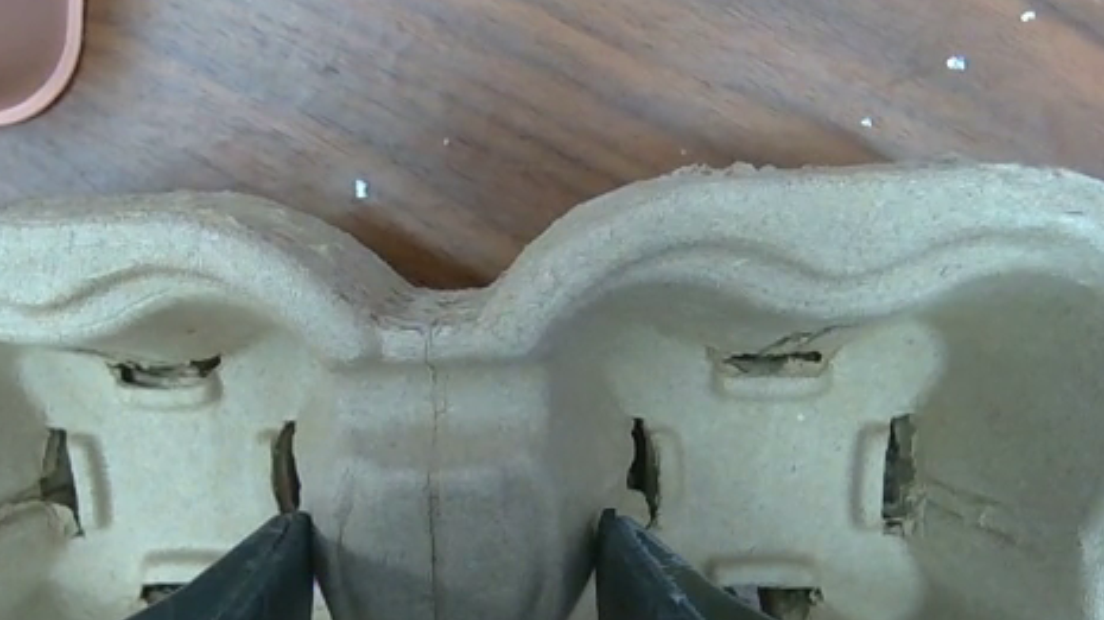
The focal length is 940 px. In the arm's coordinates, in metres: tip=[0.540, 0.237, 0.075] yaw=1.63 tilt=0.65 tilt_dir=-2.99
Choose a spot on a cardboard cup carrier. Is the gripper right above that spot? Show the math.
Cardboard cup carrier: pixel (445, 426)
Going straight down, the gripper lands at: (454, 528)
Gap right in the image ≈ 0.000 m
Gap up in the image ≈ 0.021 m
Image right, in the arm's axes = (cos(yaw), sin(yaw)) = (cos(1.63), sin(1.63)) = (-0.059, 0.998)
Image up, in the arm's axes = (-sin(yaw), cos(yaw)) = (-0.998, -0.059)
Move = gap right · image right + gap up · image up = 0.000 · (-0.059, 0.998) + 0.021 · (-0.998, -0.059) = (-0.021, -0.001) m
Goal = tip + move = (0.540, 0.237) + (-0.021, -0.001) = (0.519, 0.236) m
Distance to move = √((-0.021)² + (-0.001)²) = 0.021 m
Lined up (within 0.02 m)? 0.021 ≥ 0.02, so no
